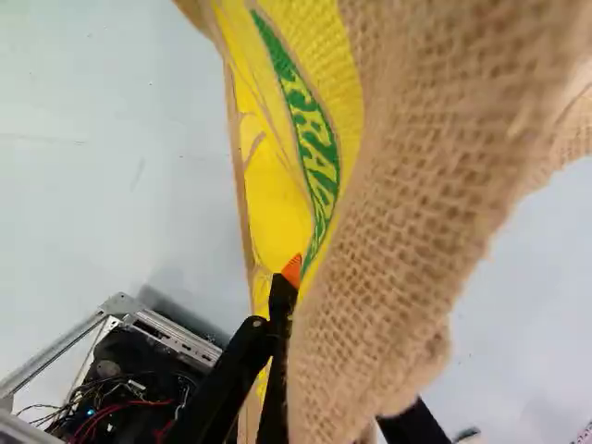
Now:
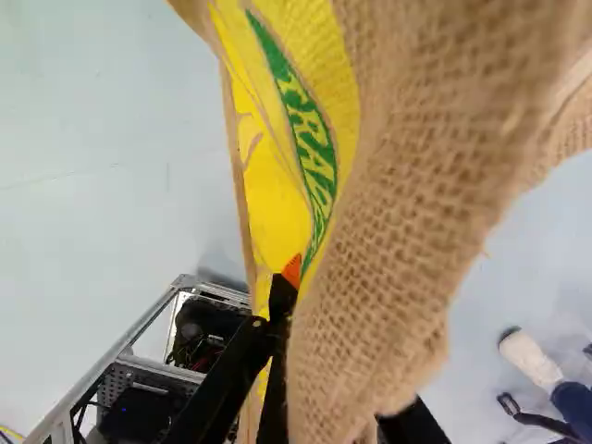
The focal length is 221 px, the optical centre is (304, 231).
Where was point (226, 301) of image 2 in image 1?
[164, 339]
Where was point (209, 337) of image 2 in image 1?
[129, 382]
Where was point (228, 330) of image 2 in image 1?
[154, 379]
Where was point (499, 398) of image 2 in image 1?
out of view
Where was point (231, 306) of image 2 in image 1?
[168, 348]
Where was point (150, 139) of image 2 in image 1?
[127, 125]
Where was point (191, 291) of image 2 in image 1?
[124, 319]
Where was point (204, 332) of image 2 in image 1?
[124, 375]
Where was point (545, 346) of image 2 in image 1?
out of view
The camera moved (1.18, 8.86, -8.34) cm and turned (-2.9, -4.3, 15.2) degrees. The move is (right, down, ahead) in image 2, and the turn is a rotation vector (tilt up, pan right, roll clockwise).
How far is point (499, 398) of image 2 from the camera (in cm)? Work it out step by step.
In image 1: out of view, so can't triangulate
Estimated depth ≈ 86.5 cm
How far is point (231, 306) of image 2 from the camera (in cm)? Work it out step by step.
In image 1: (168, 348)
Lens distortion: small
Without the rotation = (168, 348) rotated by (2.9, 4.3, -15.2) degrees = (224, 357)
Disparity in y = 357 − 306 = 51 px
Pixels from centre = 357 − 231 = 126 px
Depth = (focal length × move down − pixels from centre × move ahead) ÷ disparity = (221 × 8.86 − 126 × (-8.34)) ÷ 51 = (1958.06 − (-1050.84)) ÷ 51 = 3008.9 ÷ 51 = 59.0 cm
